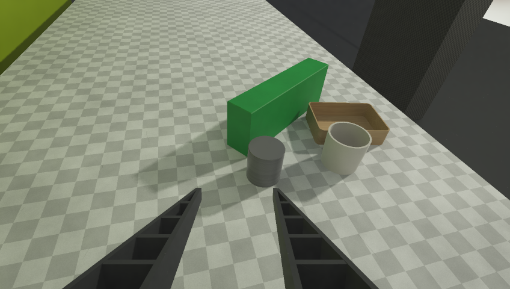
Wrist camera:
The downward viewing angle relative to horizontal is 41 deg.
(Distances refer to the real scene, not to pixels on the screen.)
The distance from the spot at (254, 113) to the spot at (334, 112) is 176 mm.
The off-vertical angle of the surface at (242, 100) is 90 deg.
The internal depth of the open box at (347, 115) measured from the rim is 24 mm.
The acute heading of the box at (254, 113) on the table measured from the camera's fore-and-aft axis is 35 deg.
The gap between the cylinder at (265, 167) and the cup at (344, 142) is 58 mm.
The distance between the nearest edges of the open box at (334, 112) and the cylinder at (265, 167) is 79 mm.
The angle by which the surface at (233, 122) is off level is 90 deg.
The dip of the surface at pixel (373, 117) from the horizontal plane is 90 deg.
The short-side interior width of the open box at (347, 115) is 68 mm.
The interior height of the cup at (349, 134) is 42 mm.
